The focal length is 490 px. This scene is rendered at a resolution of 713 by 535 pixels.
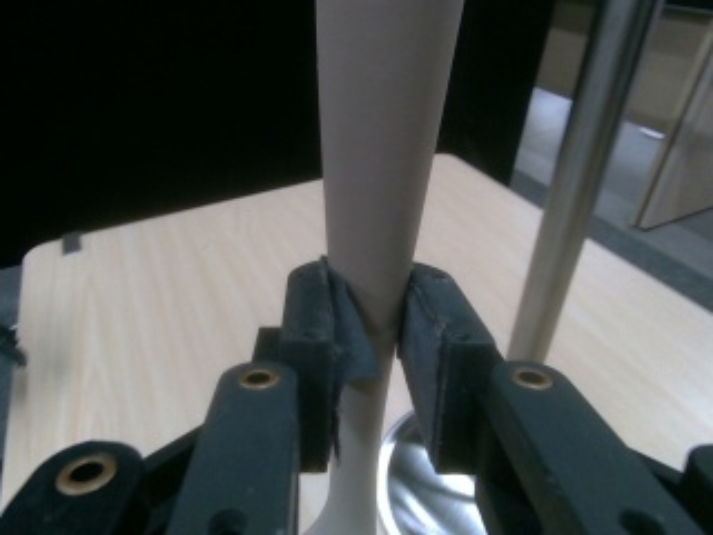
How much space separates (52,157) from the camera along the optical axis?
3.104ft

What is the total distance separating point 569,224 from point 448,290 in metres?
0.15

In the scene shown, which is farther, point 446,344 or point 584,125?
point 584,125

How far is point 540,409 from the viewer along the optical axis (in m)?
0.07

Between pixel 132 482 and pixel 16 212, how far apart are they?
1.17 metres

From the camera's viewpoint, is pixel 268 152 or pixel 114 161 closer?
pixel 114 161

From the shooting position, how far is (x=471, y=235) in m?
0.58

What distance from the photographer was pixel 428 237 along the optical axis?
57.4 centimetres

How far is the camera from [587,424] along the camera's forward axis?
63 millimetres

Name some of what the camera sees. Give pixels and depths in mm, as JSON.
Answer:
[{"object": "handle", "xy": [384, 168], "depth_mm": 76}]

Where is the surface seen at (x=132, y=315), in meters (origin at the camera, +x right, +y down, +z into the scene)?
(-0.217, 0.046, 0.452)

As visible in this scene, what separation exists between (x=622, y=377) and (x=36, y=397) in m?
0.48

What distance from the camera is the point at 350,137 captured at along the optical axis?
0.07 meters

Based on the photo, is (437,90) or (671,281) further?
(671,281)

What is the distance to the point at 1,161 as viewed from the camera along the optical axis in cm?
91.4

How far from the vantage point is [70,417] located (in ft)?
1.17

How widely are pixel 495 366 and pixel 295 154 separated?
1.14 meters

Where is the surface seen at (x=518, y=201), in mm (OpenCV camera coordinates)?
(207, -85, 642)
